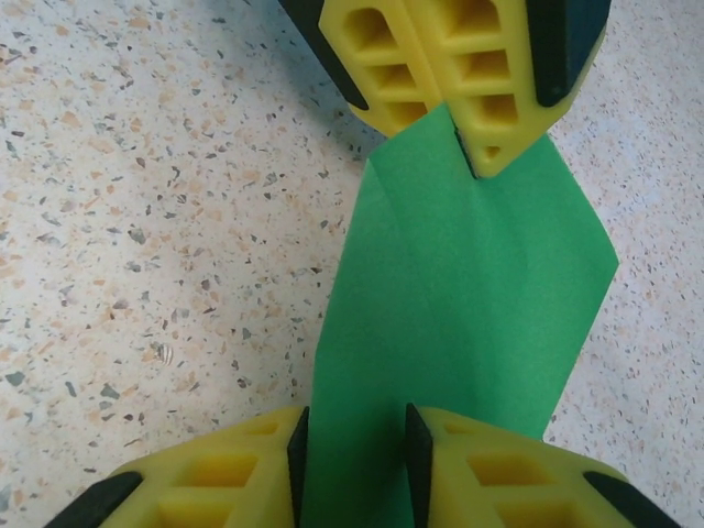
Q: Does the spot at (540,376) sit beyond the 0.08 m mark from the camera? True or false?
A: True
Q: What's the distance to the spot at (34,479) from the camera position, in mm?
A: 86 mm
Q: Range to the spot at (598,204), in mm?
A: 208 mm
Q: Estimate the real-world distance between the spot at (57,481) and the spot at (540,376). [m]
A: 0.13 m
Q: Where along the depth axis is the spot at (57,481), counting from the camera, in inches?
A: 3 in
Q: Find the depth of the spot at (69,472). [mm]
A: 89 mm
